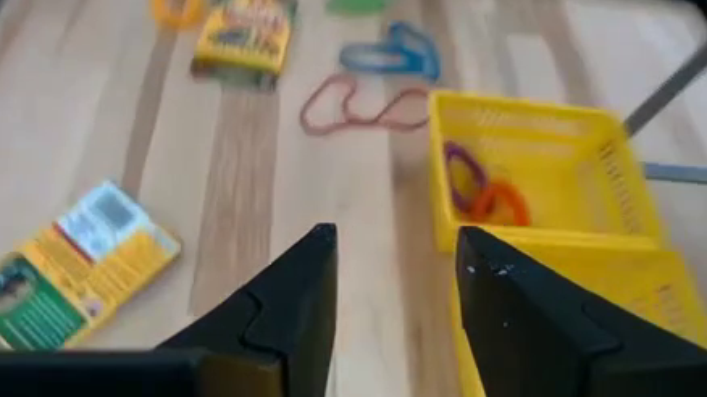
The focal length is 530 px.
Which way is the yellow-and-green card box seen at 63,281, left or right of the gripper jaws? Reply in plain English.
With the gripper as reference, the yellow-and-green card box seen at 63,281 sits to the left.
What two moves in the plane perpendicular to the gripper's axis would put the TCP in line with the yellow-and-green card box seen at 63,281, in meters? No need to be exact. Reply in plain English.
To center the yellow-and-green card box seen at 63,281 on the tool axis, the gripper moves 0.17 meters left and 0.11 meters down.
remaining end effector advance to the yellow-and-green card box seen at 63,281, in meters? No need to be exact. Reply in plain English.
The forward offset of the yellow-and-green card box seen at 63,281 from the gripper's fingertips along the tool axis is 0.16 meters.
